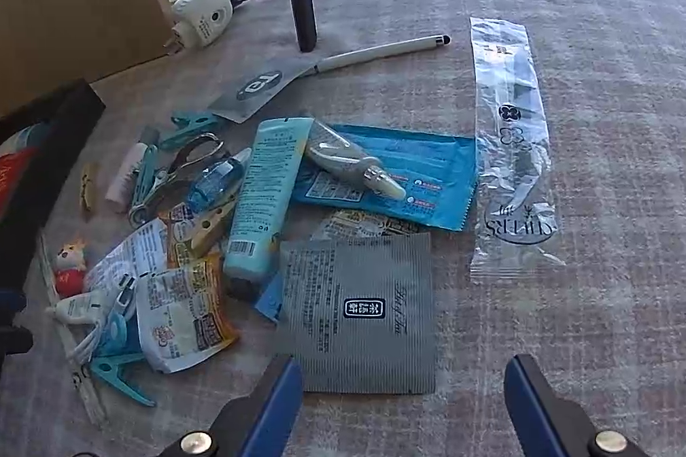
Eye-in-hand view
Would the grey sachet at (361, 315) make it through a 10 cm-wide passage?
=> yes
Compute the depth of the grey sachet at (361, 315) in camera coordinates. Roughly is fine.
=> 19 cm
